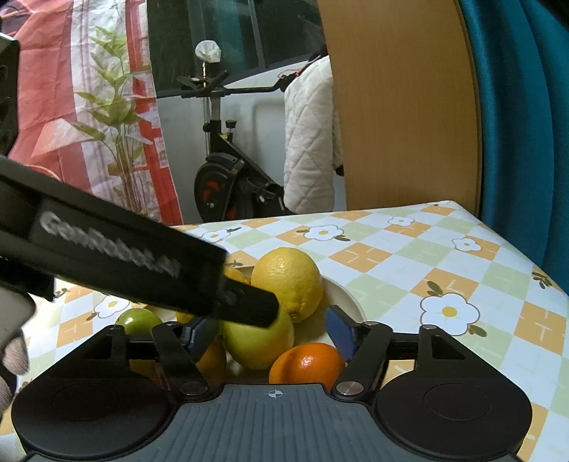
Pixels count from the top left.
> For the log: distance between the lemon located at column 290, row 275 and the exercise bike located at column 228, row 178 (millimetres)? Leave out the unit.
1149
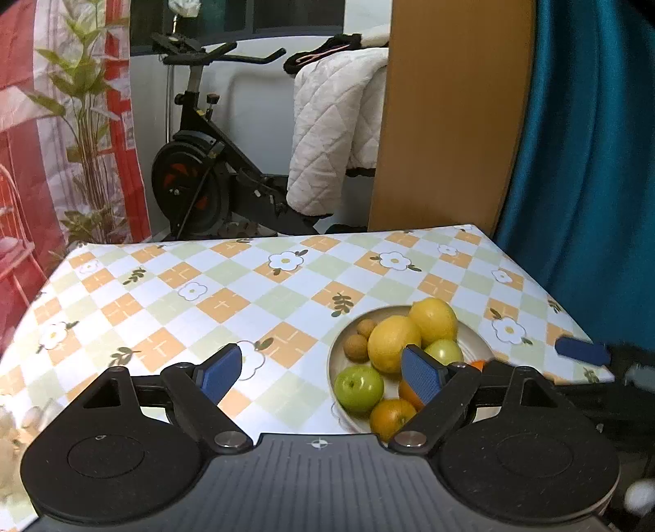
> For the log: distance between the spot at column 414, row 65 and the cream plate located at column 333, row 360 (millimetres)? Leave out the unit.
603
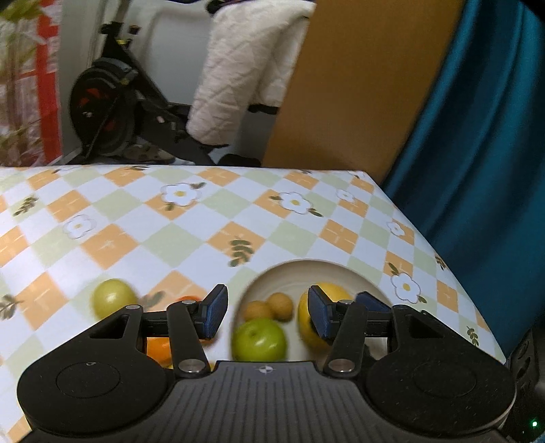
> For the log: distance between the yellow-green fruit located at column 110, row 296 and the green apple located at column 259, row 341 (millimetres)? Leave out the unit.
130
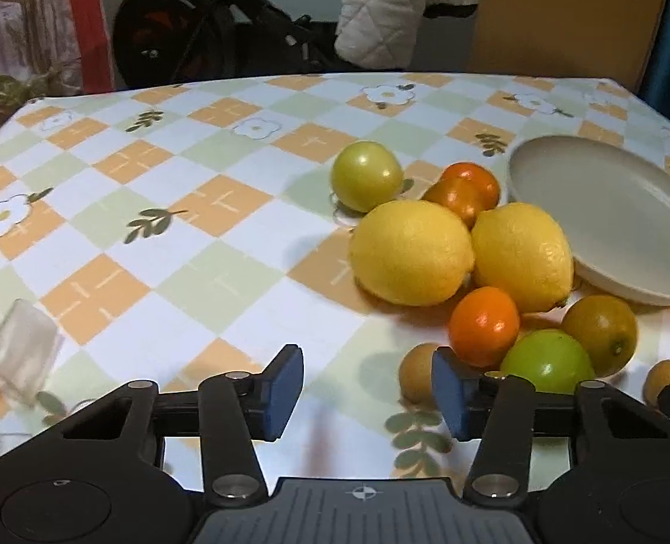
> For the log: distance between the spot at column 181, row 15 and the exercise bike located at column 186, row 6 (millimetres)? Leave out the unit.
32
